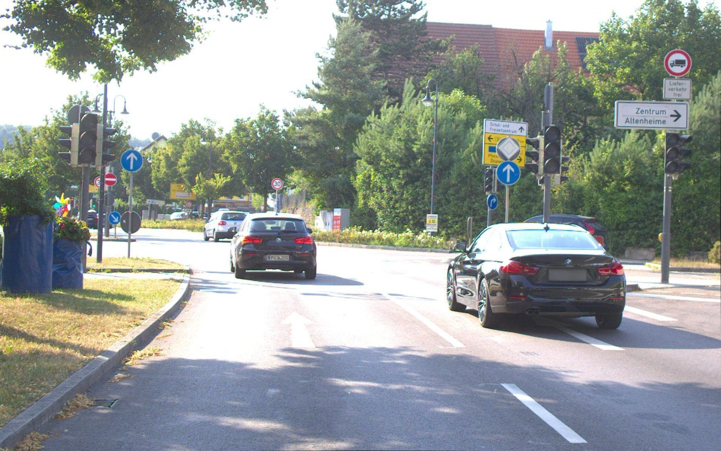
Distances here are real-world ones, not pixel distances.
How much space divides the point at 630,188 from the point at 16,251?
3278 cm

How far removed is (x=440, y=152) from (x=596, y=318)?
40059 mm

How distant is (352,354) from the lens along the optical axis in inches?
534

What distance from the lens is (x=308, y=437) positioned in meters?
8.58

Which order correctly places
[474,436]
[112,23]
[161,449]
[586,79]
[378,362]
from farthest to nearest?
[586,79] → [112,23] → [378,362] → [474,436] → [161,449]

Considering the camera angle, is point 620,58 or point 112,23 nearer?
point 112,23

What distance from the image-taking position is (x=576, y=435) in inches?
348

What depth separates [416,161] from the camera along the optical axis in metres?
57.8

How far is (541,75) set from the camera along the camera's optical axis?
70.9 metres

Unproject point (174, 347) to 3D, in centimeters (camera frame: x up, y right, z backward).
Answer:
(-138, -202, -1418)

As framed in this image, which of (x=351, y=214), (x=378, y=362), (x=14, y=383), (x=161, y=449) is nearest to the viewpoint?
(x=161, y=449)

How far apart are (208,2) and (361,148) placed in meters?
53.5

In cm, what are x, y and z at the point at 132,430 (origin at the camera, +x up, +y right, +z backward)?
(-143, -156, -887)

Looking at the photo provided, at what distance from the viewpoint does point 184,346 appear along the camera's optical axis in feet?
46.6

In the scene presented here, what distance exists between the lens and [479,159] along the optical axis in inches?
2108

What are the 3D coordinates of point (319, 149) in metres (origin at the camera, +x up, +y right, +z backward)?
(3.81, -2.10, -69.42)

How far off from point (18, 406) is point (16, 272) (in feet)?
36.0

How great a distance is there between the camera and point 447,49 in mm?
78712

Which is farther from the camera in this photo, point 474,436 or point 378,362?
point 378,362

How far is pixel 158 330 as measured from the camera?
15042mm

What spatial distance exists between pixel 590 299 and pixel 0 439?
30.9ft

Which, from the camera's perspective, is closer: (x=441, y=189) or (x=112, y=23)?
(x=112, y=23)

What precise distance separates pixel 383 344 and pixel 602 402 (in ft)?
14.7
